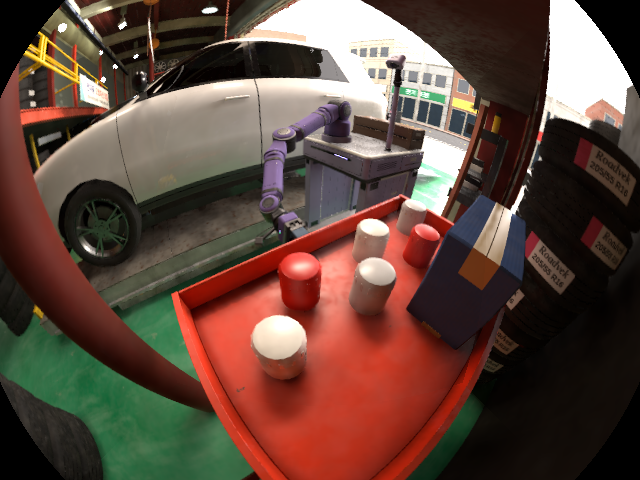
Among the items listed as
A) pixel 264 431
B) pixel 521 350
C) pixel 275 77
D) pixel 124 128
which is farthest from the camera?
pixel 275 77

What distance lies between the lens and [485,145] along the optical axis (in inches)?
57.16

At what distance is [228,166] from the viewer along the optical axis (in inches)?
54.33

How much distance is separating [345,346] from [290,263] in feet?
0.566

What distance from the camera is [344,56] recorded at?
1.580m

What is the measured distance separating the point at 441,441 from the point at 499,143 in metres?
1.903

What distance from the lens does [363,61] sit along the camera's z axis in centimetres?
180.3

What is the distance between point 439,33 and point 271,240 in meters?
1.854

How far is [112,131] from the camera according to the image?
2.287 ft

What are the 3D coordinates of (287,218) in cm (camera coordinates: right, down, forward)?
(-9.6, -6.3, 61.3)

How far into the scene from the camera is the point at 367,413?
234mm

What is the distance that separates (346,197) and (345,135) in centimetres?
78.3

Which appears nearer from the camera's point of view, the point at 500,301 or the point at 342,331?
the point at 500,301

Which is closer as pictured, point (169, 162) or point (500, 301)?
point (500, 301)

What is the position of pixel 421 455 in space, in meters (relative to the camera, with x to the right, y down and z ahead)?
(0.126, 0.268, 0.140)

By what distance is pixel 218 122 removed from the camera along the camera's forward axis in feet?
3.770

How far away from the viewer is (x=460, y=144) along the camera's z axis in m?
9.962

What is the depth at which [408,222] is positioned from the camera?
56.4 centimetres

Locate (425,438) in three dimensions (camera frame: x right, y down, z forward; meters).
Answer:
(0.142, 0.268, 0.168)

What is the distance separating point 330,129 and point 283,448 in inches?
52.72

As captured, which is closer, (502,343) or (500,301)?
(500,301)

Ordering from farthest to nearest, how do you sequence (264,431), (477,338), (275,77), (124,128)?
(275,77) → (124,128) → (477,338) → (264,431)

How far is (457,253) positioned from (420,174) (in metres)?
3.336
